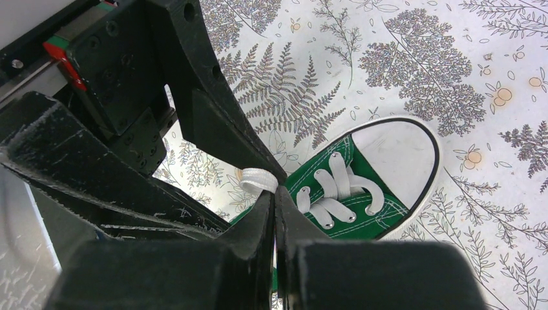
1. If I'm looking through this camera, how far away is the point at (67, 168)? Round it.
Approx. 9 cm
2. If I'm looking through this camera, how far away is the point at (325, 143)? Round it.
Approx. 27 cm
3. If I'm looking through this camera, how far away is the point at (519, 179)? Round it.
Approx. 22 cm
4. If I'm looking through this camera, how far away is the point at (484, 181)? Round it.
Approx. 23 cm
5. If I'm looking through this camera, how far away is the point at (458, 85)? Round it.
Approx. 25 cm
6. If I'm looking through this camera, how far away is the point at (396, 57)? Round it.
Approx. 26 cm
